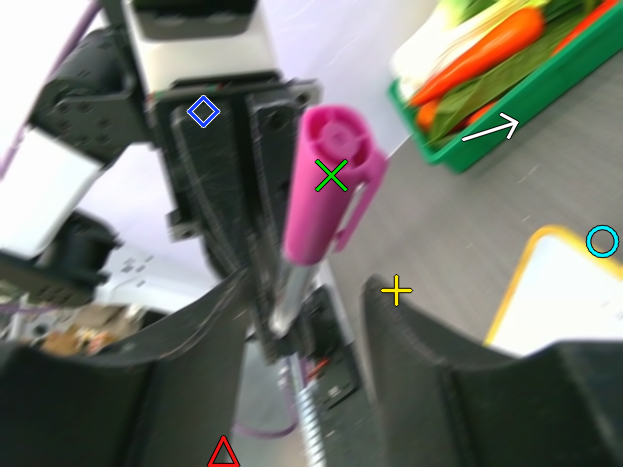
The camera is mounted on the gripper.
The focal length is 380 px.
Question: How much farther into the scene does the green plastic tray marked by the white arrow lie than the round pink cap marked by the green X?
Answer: 0.419 meters

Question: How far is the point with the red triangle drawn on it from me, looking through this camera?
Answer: 0.108 meters

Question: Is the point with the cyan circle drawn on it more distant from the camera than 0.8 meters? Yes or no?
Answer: no

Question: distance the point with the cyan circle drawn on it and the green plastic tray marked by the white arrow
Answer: 0.191 meters

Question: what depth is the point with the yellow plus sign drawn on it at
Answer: 0.537 meters

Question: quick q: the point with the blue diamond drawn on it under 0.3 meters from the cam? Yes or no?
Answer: yes

